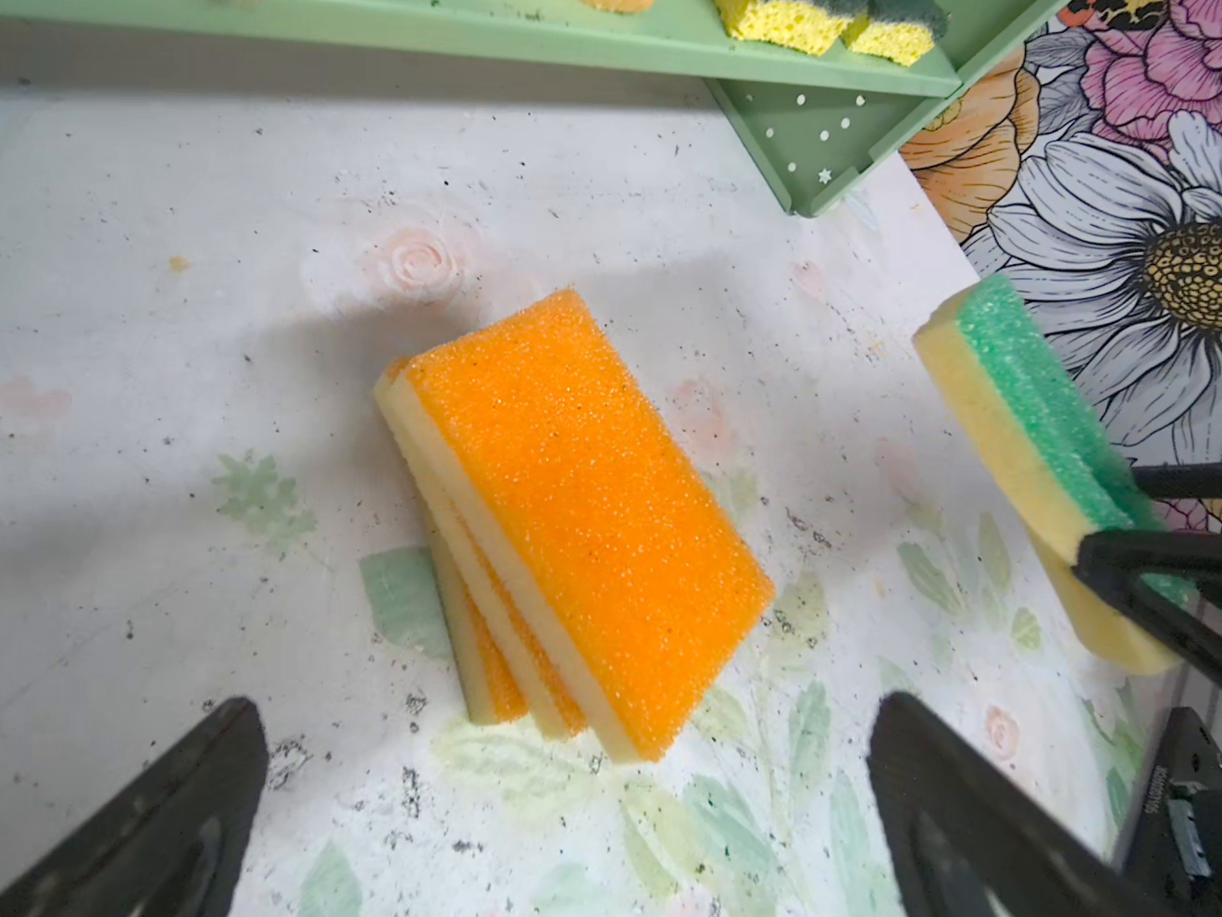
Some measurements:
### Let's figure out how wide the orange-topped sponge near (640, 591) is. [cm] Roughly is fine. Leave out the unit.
7

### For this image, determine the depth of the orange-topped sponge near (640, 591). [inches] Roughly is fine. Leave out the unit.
7

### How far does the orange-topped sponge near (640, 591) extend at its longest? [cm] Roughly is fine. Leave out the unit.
11

